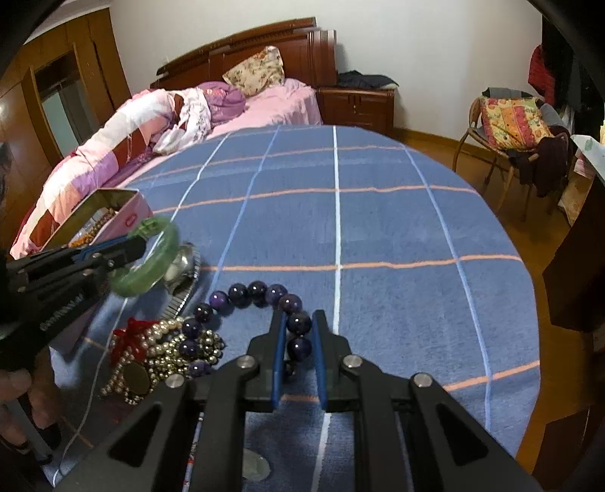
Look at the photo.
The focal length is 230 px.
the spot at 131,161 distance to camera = 30.4in
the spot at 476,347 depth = 3.8in
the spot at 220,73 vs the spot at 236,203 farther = the spot at 220,73
